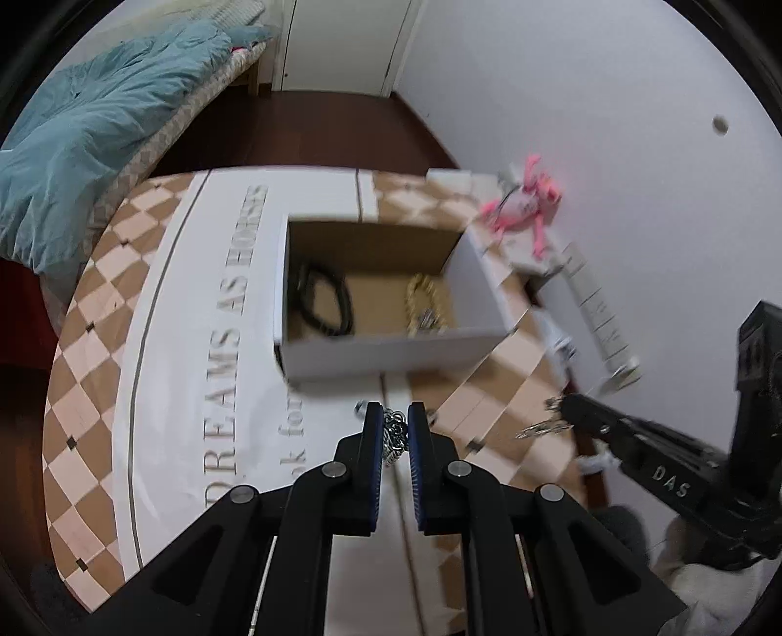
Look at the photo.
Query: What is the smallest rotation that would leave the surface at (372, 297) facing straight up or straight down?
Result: approx. 1°
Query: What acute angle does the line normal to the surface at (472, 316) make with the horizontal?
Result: approx. 3°
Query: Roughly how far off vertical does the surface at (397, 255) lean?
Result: approx. 4°
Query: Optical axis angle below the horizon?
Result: approx. 55°
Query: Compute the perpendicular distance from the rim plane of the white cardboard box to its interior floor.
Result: approx. 69 mm
